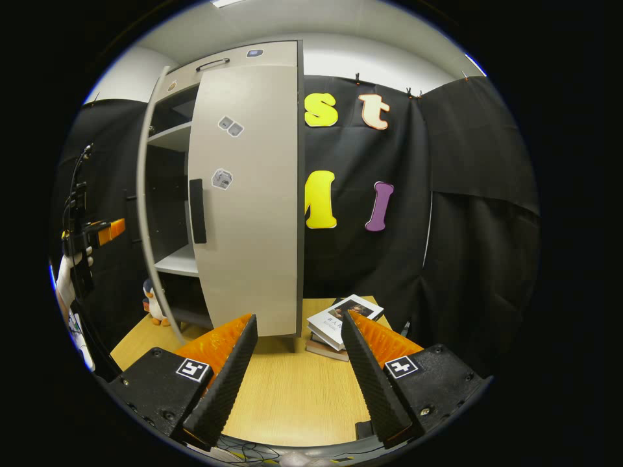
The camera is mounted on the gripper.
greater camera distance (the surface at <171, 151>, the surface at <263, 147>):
The surface at <171, 151>
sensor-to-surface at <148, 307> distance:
0.569 m
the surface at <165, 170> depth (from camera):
0.499 m
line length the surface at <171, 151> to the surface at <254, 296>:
0.651 m
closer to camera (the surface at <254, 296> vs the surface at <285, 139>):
The surface at <285, 139>
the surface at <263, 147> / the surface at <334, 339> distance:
0.580 m
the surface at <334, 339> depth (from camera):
0.478 m
